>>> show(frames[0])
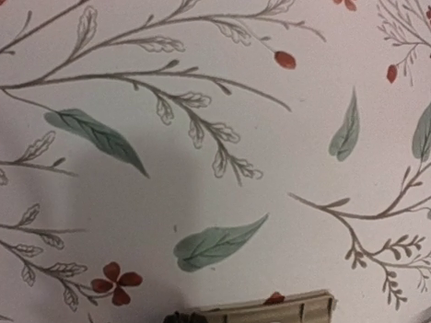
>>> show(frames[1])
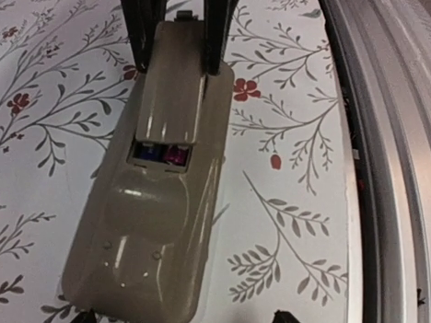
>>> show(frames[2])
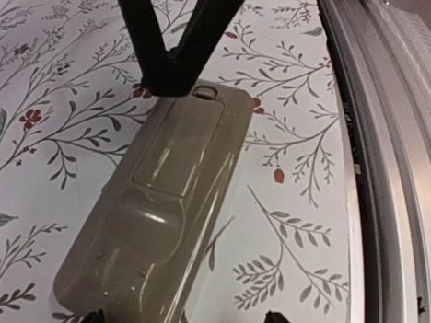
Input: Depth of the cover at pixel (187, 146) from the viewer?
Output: 13.1 cm
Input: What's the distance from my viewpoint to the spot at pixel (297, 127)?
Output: 17.7 cm
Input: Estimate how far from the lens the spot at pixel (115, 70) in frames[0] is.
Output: 8.7 cm
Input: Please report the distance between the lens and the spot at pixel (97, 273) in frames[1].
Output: 9.2 cm
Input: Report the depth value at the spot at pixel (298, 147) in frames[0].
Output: 10.2 cm
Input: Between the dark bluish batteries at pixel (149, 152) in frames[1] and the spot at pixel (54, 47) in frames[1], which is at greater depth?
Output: the spot at pixel (54, 47) in frames[1]
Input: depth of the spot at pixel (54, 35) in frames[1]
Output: 19.1 cm
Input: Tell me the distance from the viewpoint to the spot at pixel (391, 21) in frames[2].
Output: 28.1 cm
